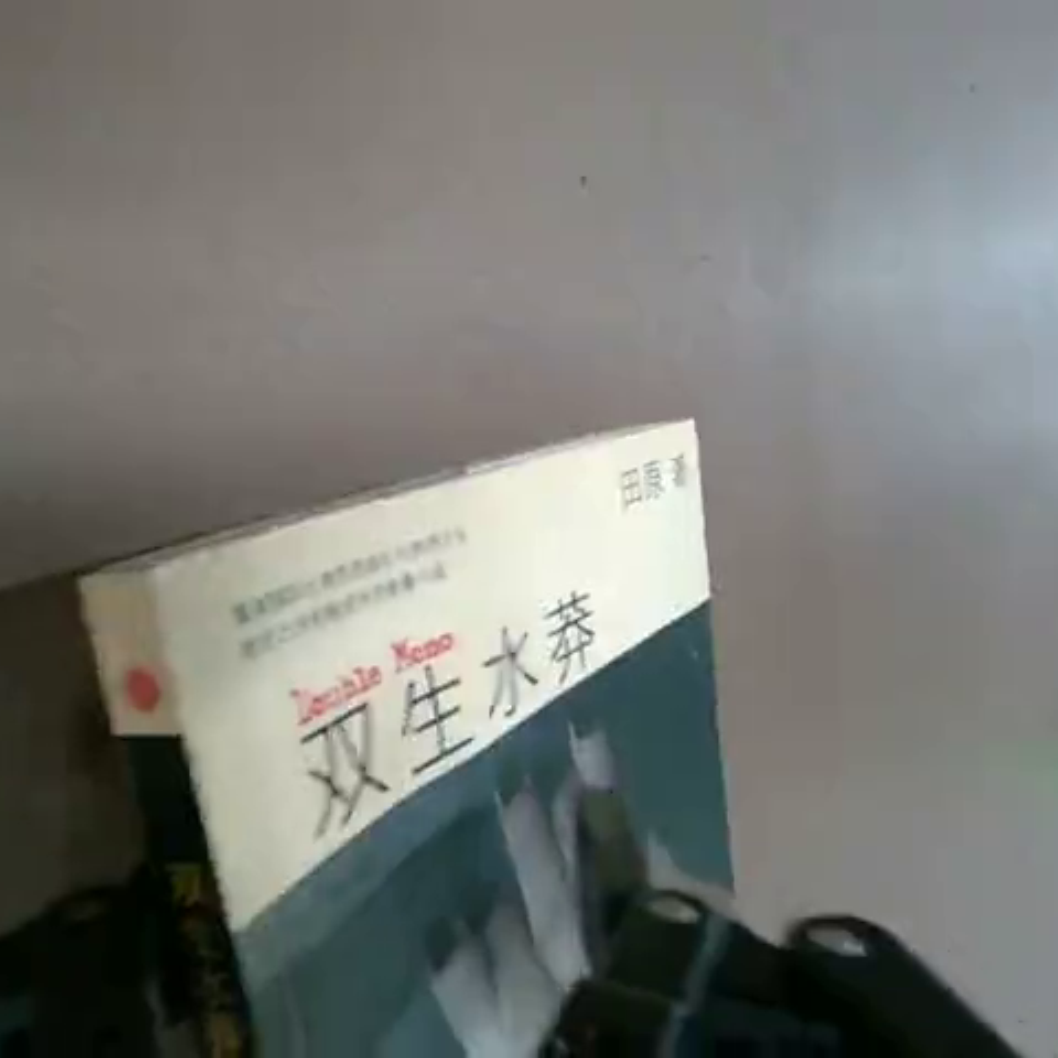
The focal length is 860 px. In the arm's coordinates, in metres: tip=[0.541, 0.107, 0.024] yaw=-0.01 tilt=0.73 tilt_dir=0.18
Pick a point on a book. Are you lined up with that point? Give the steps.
Book: at (389, 704)
Where the gripper would land if it went straight down: (412, 818)
Error right in the image ≈ -0.011 m
Error up in the image ≈ 0.023 m
Image right, in the arm's axes = (cos(yaw), sin(yaw)) = (cos(-0.01), sin(-0.01)) = (1.000, -0.010)
Image up, in the arm's axes = (-sin(yaw), cos(yaw)) = (0.010, 1.000)
Move = error right · image right + error up · image up = -0.011 · (1.000, -0.010) + 0.023 · (0.010, 1.000) = (-0.011, 0.023) m
Goal = tip + move = (0.541, 0.107) + (-0.011, 0.023) = (0.530, 0.130) m
Length of the move = √((-0.011)² + 0.023²) = 0.025 m
Lined up (within 0.02 m)? 0.025 ≥ 0.02, so no
